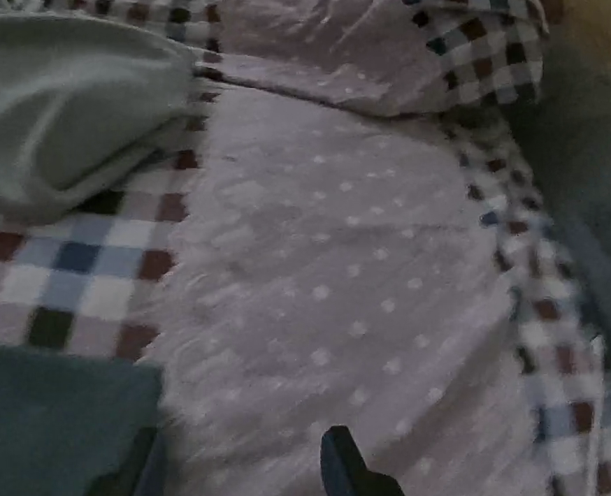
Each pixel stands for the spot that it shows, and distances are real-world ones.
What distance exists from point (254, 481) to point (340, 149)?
278mm

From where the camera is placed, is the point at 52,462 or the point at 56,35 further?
the point at 56,35

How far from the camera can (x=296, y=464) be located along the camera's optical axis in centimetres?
17.5

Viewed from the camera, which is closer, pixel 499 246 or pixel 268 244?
pixel 268 244

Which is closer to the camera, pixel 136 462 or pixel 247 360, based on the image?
pixel 136 462

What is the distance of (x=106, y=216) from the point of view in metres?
0.246

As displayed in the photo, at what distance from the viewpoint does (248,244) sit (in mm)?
259

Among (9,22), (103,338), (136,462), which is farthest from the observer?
(9,22)

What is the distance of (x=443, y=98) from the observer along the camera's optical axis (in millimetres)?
441

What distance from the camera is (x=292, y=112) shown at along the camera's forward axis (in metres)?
0.382

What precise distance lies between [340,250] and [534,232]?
229mm

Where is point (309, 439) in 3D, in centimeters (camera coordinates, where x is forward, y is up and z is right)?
(18.6, -8.9, 0.3)

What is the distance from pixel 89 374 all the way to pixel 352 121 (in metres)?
0.333

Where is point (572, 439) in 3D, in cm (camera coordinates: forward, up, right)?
(23.0, -11.7, 18.8)

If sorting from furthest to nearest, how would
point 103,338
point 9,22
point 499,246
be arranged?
point 499,246 > point 9,22 > point 103,338

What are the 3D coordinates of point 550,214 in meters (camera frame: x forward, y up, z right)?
(0.420, 0.048, 0.271)

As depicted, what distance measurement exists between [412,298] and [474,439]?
0.096 meters

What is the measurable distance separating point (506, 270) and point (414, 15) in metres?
0.279

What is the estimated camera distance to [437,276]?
11.49 inches

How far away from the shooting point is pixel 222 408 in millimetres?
185

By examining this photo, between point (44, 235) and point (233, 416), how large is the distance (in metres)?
0.157

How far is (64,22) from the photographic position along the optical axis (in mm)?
258

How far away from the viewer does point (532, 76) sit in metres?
0.425
